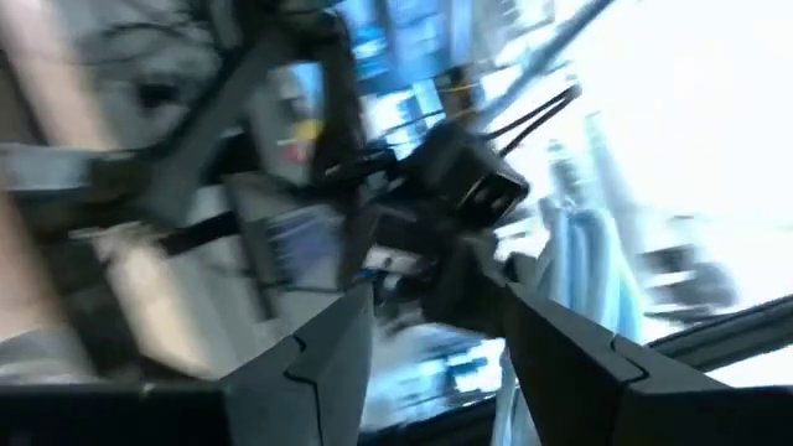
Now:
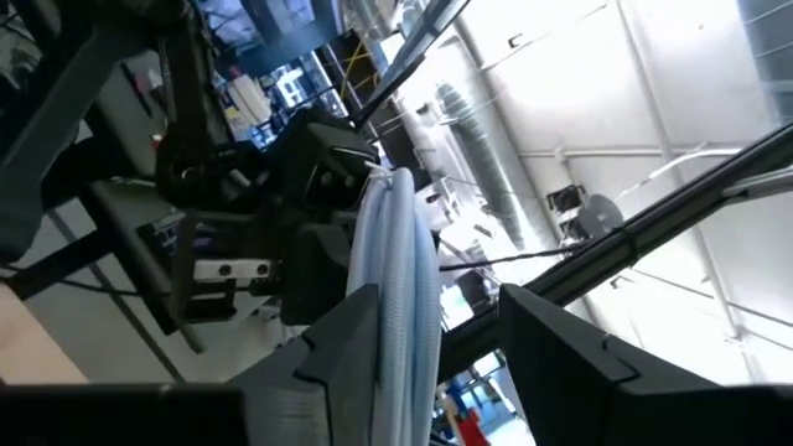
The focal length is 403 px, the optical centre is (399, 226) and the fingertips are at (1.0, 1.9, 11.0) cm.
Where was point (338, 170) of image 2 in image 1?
[492, 191]
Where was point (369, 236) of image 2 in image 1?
[568, 263]
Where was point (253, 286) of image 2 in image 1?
[400, 282]
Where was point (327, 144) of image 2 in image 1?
[488, 165]
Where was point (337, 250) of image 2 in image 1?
[488, 265]
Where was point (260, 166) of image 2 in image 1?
[395, 175]
